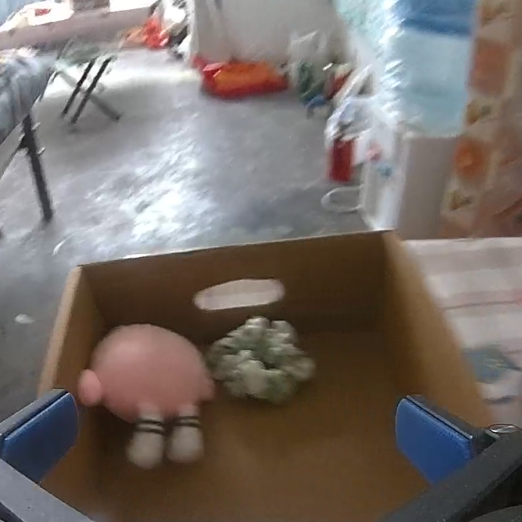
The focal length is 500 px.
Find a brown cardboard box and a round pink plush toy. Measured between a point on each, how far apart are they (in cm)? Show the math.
Brown cardboard box: at (310, 464), depth ≈ 37.4 cm
Round pink plush toy: at (148, 374), depth ≈ 38.0 cm
Gap in the image plane ≈ 14.6 cm
Depth gap = 38.0 − 37.4 = 0.6 cm
Distance = √(gap in the image plane² + depth gap²) = √(14.6² + 0.6²) = 14.6 cm
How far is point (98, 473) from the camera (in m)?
0.368
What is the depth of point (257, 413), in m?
0.417
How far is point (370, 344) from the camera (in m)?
0.462
